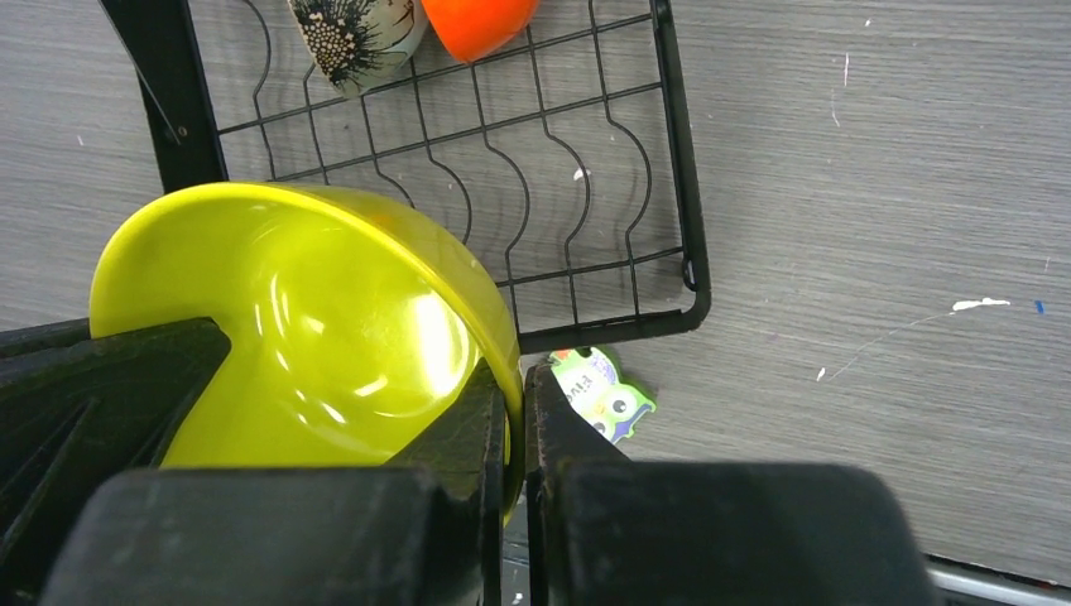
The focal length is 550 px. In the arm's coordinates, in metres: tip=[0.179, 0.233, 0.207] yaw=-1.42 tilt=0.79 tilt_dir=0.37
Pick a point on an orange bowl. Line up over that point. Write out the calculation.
Orange bowl: at (489, 28)
Where the gripper would land: (590, 306)
Error right in the image ~ -0.042 m
Error up in the image ~ 0.139 m
Image right, in the arm's axes = (cos(yaw), sin(yaw)) = (cos(-1.42), sin(-1.42)) = (0.150, -0.989)
Image up, in the arm's axes = (-sin(yaw), cos(yaw)) = (0.989, 0.150)
Move = error right * image right + error up * image up = -0.042 * (0.150, -0.989) + 0.139 * (0.989, 0.150) = (0.131, 0.062) m
New position = tip + move = (0.179, 0.233) + (0.131, 0.062) = (0.310, 0.295) m
Length of the move = sqrt(0.131**2 + 0.062**2) = 0.145 m
Lined up before the move (within 0.02 m)? 0.145 >= 0.02, so no
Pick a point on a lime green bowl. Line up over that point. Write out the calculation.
Lime green bowl: at (355, 303)
Where the gripper would land: (590, 306)
Error right in the image ~ -0.050 m
Error up in the image ~ 0.019 m
Image right, in the arm's axes = (cos(yaw), sin(yaw)) = (cos(-1.42), sin(-1.42)) = (0.150, -0.989)
Image up, in the arm's axes = (-sin(yaw), cos(yaw)) = (0.989, 0.150)
Move = error right * image right + error up * image up = -0.050 * (0.150, -0.989) + 0.019 * (0.989, 0.150) = (0.011, 0.052) m
New position = tip + move = (0.179, 0.233) + (0.011, 0.052) = (0.190, 0.285) m
Length of the move = sqrt(0.011**2 + 0.052**2) = 0.053 m
Lined up before the move (within 0.02 m)? 0.053 >= 0.02, so no
